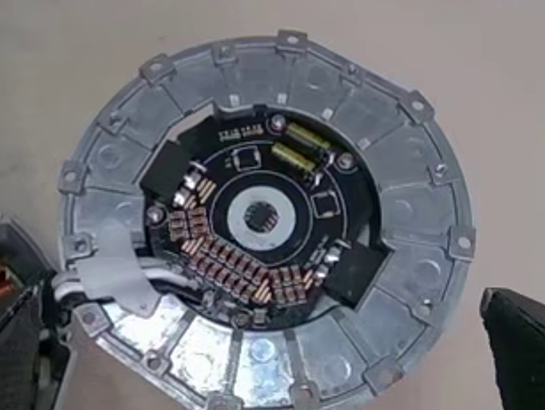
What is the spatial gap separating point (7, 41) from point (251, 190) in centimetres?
11.9

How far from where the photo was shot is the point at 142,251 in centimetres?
15.3

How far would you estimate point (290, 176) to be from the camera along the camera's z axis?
16.5 centimetres

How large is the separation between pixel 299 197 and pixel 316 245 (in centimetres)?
1.2

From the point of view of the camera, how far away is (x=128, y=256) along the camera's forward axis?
0.149m

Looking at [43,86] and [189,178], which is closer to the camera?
[189,178]

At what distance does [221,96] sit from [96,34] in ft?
0.319

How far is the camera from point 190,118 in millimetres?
169

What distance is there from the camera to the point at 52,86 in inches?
8.78

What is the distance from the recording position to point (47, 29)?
238 millimetres

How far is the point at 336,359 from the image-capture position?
0.474ft

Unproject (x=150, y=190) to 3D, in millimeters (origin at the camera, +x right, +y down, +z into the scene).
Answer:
(-29, -3, 160)

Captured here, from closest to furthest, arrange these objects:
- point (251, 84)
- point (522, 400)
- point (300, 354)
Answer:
point (522, 400), point (300, 354), point (251, 84)

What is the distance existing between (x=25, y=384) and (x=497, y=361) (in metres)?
0.067

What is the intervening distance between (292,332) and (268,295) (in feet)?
0.035

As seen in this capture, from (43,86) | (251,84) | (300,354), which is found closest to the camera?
(300,354)

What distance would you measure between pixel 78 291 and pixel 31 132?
82mm

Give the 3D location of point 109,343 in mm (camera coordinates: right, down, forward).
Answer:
(-35, 29, 144)

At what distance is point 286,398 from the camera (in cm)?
14.1

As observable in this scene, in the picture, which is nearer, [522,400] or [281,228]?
[522,400]

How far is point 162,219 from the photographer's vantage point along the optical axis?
159mm

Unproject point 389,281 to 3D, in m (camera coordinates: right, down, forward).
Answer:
(0.024, 0.016, 0.151)

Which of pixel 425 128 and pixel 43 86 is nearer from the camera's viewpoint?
pixel 425 128
